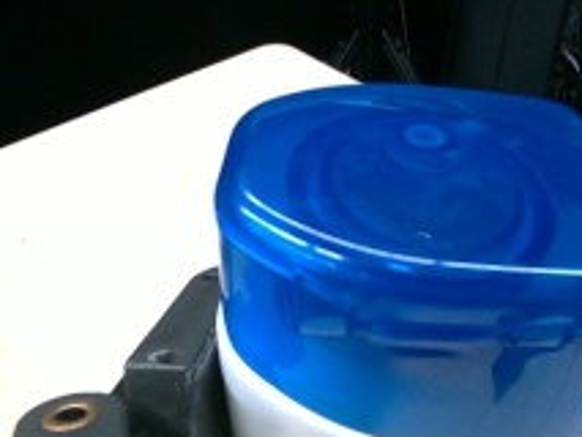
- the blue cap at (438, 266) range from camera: 0.056 m
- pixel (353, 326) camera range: 0.059 m
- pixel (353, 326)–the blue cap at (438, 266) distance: 0.010 m
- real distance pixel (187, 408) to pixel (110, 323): 0.309 m
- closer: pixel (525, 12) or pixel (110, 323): pixel (110, 323)
